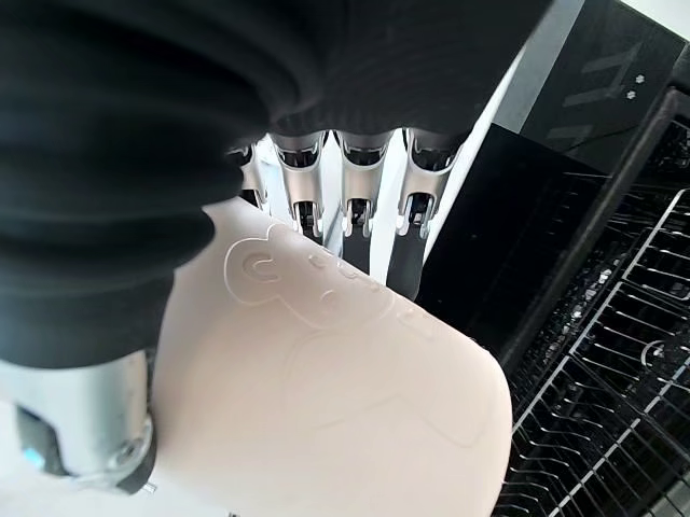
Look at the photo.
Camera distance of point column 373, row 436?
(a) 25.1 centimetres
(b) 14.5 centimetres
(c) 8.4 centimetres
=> (c) 8.4 centimetres
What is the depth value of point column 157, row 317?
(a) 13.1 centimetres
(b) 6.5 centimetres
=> (b) 6.5 centimetres
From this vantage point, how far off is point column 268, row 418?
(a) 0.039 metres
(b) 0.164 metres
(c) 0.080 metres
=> (c) 0.080 metres
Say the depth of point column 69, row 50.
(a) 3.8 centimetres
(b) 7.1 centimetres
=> (a) 3.8 centimetres
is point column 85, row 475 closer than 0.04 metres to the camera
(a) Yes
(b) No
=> (b) No
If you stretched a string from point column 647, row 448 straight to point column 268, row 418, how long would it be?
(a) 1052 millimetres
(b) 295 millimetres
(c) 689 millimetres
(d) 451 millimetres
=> (d) 451 millimetres
